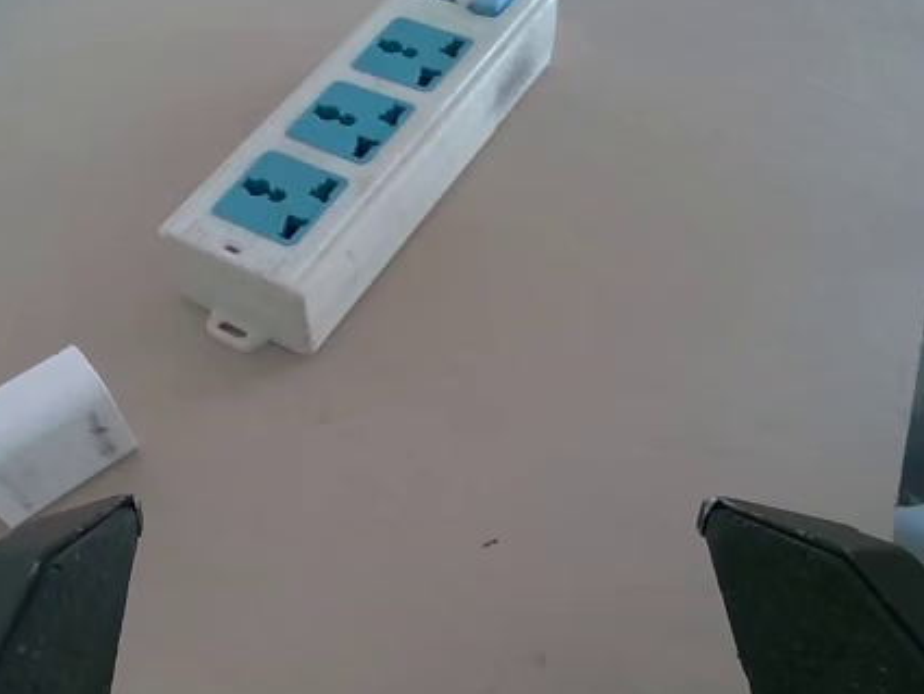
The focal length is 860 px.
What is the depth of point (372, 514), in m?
0.25
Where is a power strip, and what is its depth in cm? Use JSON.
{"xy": [305, 214], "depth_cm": 26.8}
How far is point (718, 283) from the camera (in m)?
0.28
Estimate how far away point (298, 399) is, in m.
0.27
